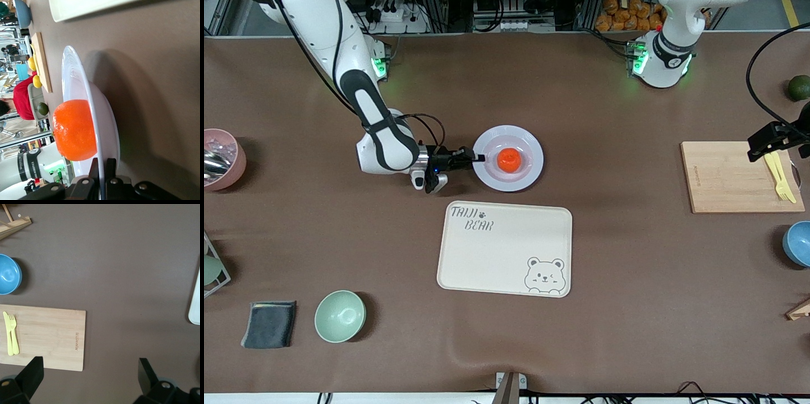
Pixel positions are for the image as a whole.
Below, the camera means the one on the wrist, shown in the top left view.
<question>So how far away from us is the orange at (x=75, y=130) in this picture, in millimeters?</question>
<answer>Roughly 180 millimeters.</answer>
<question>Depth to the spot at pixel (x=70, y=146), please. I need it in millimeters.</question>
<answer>Maybe 181 millimeters.</answer>
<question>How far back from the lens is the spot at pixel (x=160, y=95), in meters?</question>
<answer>Roughly 0.126 meters from the viewpoint.</answer>
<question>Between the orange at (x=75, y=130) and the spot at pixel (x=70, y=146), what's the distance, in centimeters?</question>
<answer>That's roughly 1.8 centimeters.</answer>
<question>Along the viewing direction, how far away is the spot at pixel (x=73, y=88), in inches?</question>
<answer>About 10.1 inches from the camera.</answer>
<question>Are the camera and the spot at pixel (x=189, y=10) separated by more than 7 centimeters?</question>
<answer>yes</answer>
